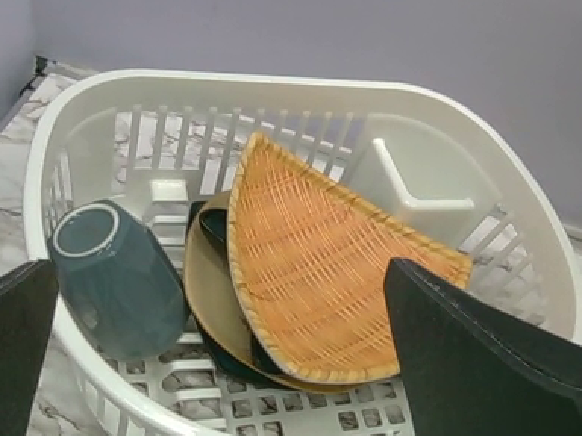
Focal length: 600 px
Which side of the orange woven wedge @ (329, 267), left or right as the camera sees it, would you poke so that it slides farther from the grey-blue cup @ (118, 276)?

left

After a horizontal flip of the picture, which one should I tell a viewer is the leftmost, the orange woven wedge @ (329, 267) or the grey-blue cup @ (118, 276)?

the orange woven wedge

